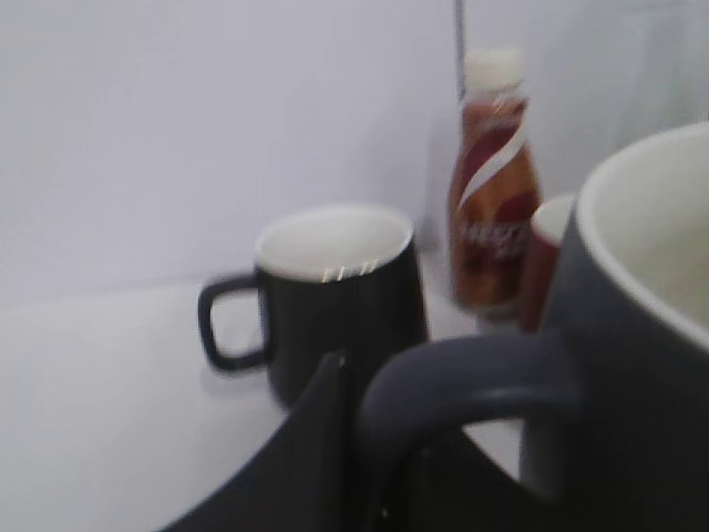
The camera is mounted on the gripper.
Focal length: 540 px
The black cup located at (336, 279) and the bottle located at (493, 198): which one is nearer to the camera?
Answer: the black cup
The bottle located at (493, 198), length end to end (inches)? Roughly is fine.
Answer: 6 in
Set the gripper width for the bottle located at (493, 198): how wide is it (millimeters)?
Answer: 50 mm
